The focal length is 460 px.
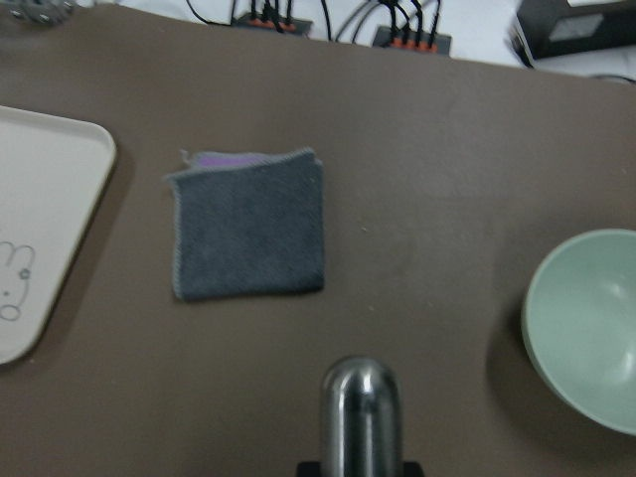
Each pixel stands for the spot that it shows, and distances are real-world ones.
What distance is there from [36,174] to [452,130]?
36.8 cm

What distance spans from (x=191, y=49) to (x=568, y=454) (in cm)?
46.1

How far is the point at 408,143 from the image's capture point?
0.399m

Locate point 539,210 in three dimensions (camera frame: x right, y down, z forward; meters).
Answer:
(0.179, -0.022, 0.375)

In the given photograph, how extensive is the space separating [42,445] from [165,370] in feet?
0.336

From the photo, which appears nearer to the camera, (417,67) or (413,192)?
(413,192)

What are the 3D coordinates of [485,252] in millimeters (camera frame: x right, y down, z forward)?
(132, 13, 366)

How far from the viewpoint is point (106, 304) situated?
36.7cm

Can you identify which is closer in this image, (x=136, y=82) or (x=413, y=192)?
(x=413, y=192)

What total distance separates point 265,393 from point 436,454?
129mm

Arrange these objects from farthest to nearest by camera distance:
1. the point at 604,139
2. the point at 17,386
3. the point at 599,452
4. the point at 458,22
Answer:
the point at 458,22, the point at 604,139, the point at 17,386, the point at 599,452

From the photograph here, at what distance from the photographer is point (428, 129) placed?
0.402 meters

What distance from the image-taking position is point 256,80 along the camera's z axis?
0.425 meters

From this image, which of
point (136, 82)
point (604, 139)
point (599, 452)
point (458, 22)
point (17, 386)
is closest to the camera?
point (599, 452)

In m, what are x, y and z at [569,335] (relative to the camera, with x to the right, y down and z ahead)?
(0.184, 0.072, 0.338)

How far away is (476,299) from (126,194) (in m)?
0.303

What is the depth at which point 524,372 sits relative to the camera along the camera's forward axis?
0.337 m

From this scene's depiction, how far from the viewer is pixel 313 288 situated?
1.192 feet

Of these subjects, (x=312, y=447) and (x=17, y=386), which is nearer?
(x=312, y=447)

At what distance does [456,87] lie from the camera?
414 mm

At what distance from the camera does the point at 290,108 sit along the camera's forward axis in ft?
1.359

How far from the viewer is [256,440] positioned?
33.2 cm

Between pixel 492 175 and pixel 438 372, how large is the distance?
169mm
